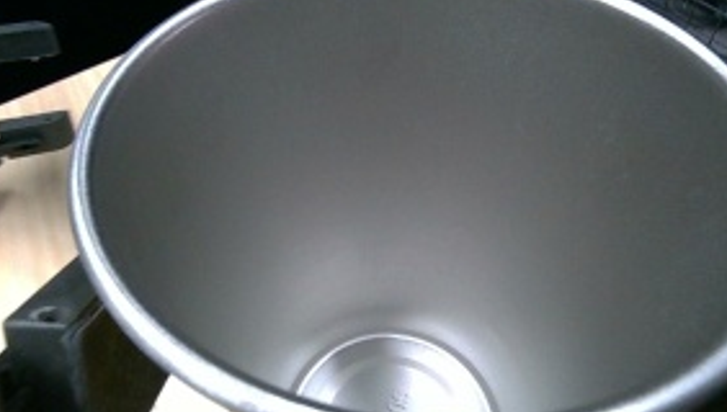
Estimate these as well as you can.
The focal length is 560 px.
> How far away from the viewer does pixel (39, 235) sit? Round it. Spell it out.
Thirty-nine centimetres.
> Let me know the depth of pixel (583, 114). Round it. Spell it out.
Eight centimetres.
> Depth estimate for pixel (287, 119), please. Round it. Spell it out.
Nine centimetres.
